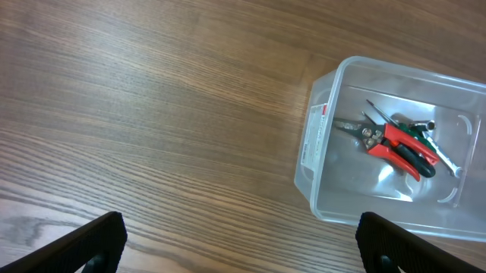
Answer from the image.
fingertips to the container at pixel <319, 133> (centimetres): 20.8
fingertips → the pliers at pixel <395, 145> (centimetres): 34.3
